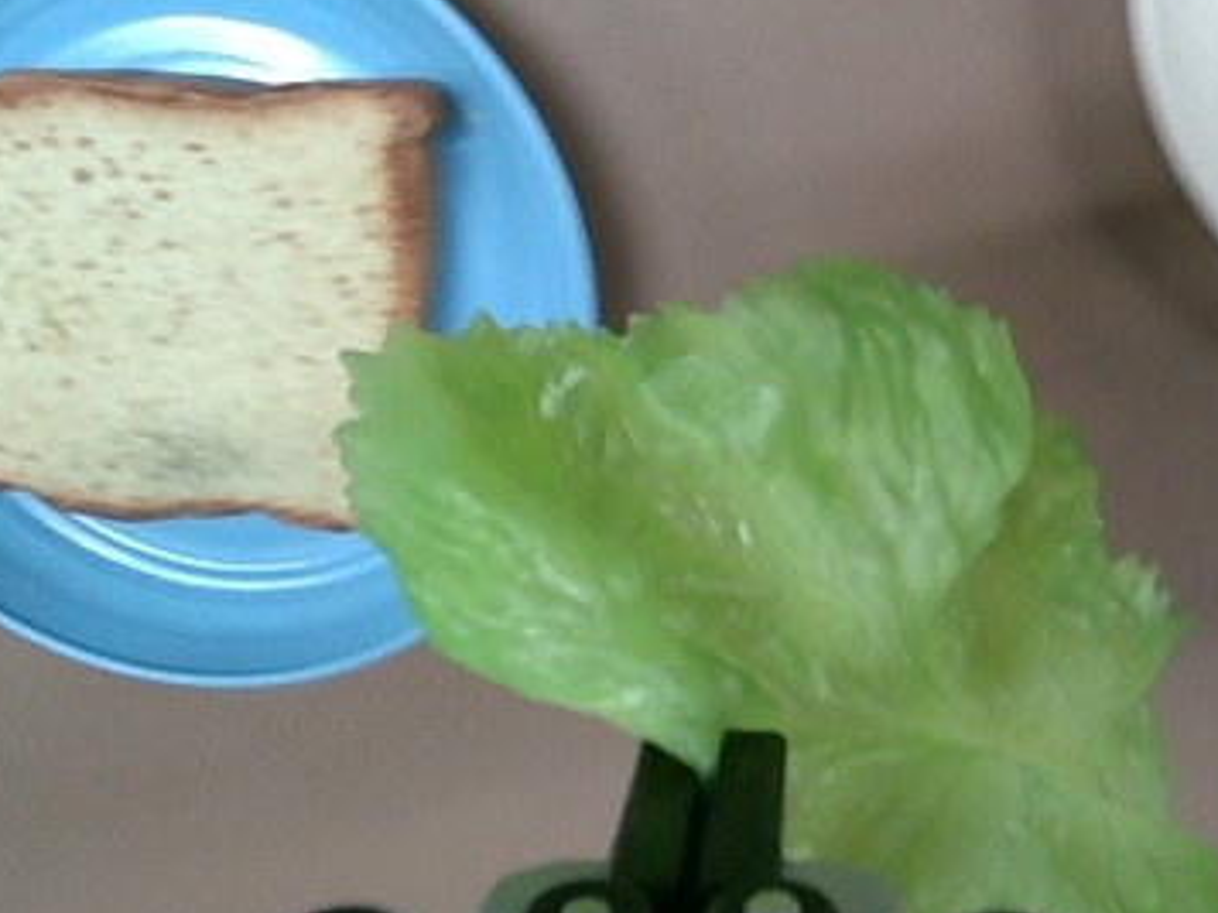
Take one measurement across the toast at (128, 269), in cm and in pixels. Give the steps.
Real size ≈ 10.9 cm
Edges: (116, 514), (138, 77)
Size in pixels = sqrt((138 - 116)^2 + (514 - 77)^2) = 438 px
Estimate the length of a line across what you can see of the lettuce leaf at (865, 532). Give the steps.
Real size ≈ 5.9 cm
Edges: (748, 728), (993, 320)
Size in pixels = sqrt((993 - 748)^2 + (728 - 320)^2) = 476 px
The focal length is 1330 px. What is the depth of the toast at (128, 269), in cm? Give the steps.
Distance from the camera = focal length * real size / size in pixels = 1330 * 10.9 / 438 = 33.1 cm
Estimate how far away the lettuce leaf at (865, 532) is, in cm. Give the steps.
Distance from the camera = focal length * real size / size in pixels = 1330 * 5.9 / 476 = 16.5 cm
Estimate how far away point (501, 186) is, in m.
0.324
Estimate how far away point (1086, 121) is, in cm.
32.3
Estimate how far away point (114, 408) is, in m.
0.322
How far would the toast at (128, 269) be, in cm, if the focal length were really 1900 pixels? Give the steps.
Distance from the camera = focal length * real size / size in pixels = 1900 * 10.9 / 438 = 47.3 cm
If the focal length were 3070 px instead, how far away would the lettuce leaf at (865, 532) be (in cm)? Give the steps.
Distance from the camera = focal length * real size / size in pixels = 3070 * 5.9 / 476 = 38.1 cm
